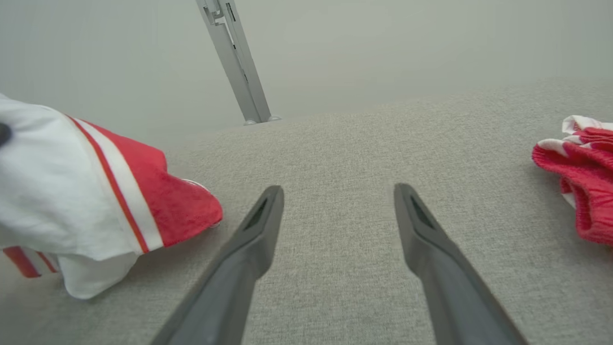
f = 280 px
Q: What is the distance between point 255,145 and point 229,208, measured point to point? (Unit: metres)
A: Best guess: 0.112 m.
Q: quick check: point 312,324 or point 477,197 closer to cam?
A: It looks like point 312,324 is nearer.
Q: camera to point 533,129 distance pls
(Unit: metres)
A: I'd estimate 0.251 m.
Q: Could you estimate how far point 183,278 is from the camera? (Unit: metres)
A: I'd estimate 0.206 m.
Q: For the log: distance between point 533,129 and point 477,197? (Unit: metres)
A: Estimated: 0.120 m.
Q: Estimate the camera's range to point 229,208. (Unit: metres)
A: 0.254 m.
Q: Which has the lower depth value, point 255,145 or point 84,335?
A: Looks like point 84,335.
